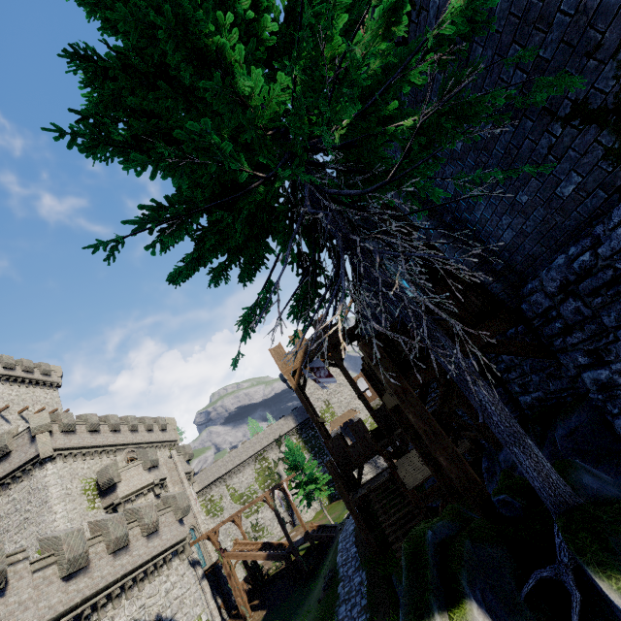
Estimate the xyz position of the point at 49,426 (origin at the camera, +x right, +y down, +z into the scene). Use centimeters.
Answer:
(-2308, 1023, 2741)

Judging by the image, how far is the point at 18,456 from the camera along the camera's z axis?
87.0 feet

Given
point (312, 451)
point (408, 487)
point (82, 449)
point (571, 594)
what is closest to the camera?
point (571, 594)

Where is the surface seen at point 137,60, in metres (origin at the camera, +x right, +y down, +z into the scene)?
(-1.80, -2.60, 3.23)

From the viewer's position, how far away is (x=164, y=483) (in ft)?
105

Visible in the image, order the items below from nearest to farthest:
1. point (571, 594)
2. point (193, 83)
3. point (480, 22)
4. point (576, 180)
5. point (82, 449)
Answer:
point (571, 594) < point (480, 22) < point (193, 83) < point (576, 180) < point (82, 449)

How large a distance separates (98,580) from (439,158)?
950 inches

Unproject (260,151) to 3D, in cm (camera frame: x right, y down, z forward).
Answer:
(-60, -189, 370)

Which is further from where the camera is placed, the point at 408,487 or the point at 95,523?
the point at 95,523

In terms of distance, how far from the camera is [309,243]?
183 inches

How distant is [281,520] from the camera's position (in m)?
28.4

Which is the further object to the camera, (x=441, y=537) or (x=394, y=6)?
(x=441, y=537)

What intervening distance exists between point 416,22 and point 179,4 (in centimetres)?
450

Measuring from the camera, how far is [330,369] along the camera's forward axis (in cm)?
5747

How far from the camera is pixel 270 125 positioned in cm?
391

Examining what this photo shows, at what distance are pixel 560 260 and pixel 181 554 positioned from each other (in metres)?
29.6

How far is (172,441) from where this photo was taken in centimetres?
4369

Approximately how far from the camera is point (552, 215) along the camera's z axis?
474 centimetres

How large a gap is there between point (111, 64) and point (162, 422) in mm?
47629

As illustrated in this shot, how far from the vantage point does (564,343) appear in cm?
526

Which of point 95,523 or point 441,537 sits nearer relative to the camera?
point 441,537

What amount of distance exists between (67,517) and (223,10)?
115 ft

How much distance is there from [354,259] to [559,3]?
339cm
